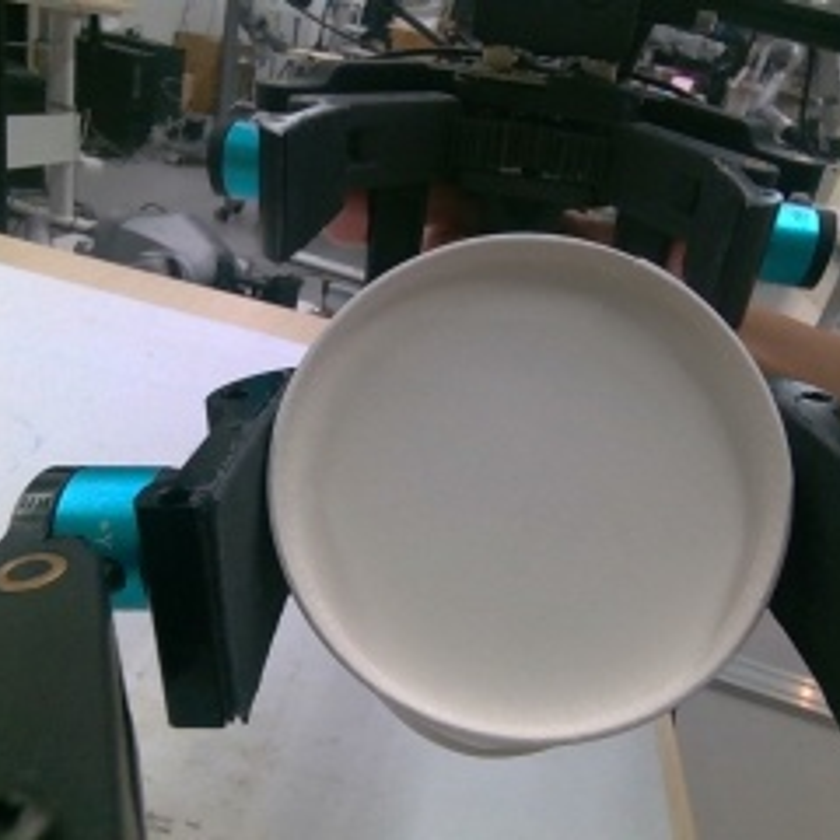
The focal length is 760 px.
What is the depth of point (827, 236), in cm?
13.8
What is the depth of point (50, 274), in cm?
58.7
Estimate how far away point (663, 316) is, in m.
0.09
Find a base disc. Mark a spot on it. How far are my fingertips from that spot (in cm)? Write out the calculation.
Where the fingertips would meet: at (513, 469), depth ≈ 11.4 cm
Base disc: at (523, 484), depth ≈ 8.5 cm
Forward = object depth - fingertip depth = 8.5 - 11.4 = -2.9 cm
Right of the fingertips ≈ -0.1 cm
Down from the fingertips ≈ 0.0 cm
Straight-line distance = √(forward² + right² + down²) = √((-2.9)² + (-0.1)² + 0.0²) = 2.9 cm
